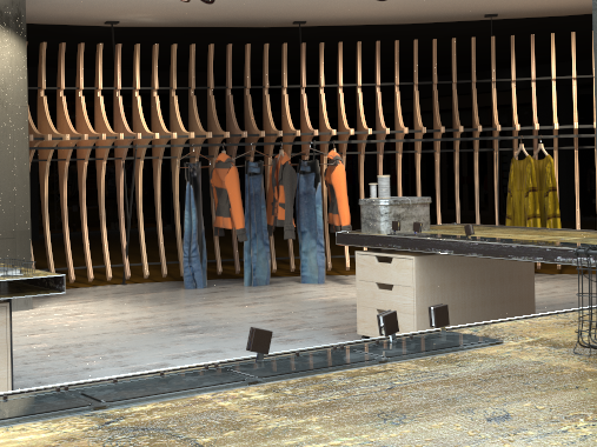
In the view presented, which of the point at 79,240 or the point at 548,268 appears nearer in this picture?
the point at 548,268

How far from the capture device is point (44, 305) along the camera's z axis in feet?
30.5

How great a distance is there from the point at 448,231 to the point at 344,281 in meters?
3.47

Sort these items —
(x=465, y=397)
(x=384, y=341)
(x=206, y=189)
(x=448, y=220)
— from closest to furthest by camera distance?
(x=465, y=397) → (x=384, y=341) → (x=206, y=189) → (x=448, y=220)

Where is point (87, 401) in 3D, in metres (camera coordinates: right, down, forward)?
(-0.46, 0.39, 2.30)

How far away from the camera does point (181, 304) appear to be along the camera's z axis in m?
9.30

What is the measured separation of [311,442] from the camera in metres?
2.02

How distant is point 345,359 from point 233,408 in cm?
55

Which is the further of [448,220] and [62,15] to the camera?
[448,220]

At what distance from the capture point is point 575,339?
311cm

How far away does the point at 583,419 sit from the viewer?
86.5 inches

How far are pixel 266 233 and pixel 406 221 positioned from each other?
3475mm

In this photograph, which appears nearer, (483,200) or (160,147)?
(160,147)

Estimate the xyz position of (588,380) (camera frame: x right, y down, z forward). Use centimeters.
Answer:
(67, 36, 256)

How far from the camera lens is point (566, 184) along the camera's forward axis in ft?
65.1

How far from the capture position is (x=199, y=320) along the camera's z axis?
27.4 feet

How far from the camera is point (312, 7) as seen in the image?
1039cm

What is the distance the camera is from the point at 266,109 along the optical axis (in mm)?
11163

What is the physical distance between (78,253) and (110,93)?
4531mm

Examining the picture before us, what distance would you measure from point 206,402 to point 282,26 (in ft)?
32.2

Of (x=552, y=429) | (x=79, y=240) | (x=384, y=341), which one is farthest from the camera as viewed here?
(x=79, y=240)

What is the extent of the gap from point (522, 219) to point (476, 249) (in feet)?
14.3

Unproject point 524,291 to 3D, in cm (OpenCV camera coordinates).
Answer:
(155, 46, 745)
